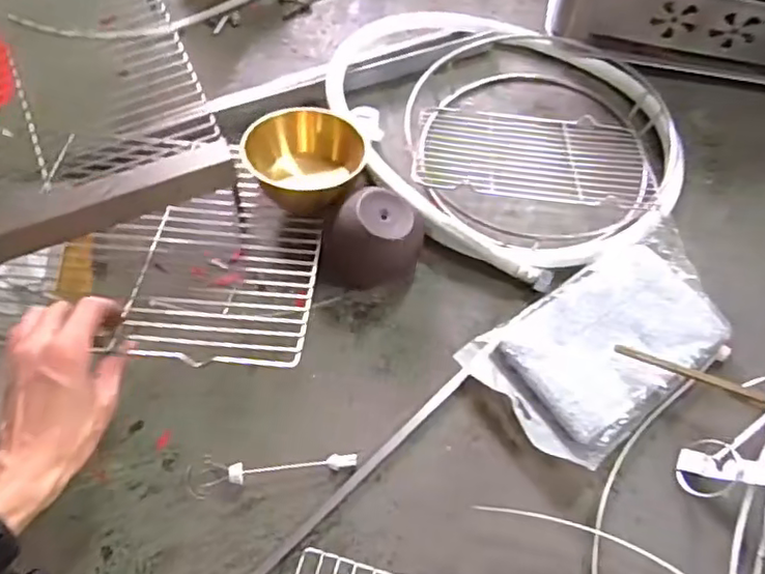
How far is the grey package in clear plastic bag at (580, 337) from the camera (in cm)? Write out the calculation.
Edge pixels: (460, 366), (677, 228)
Physical span ≈ 24.6 cm
Span in the image = √((677 - 460)² + (366 - 228)²) = 257 px
Focal length ≈ 640 px
Depth = focal length × physical span / span in the image = 640 × 24.6 / 257 = 61.3 cm
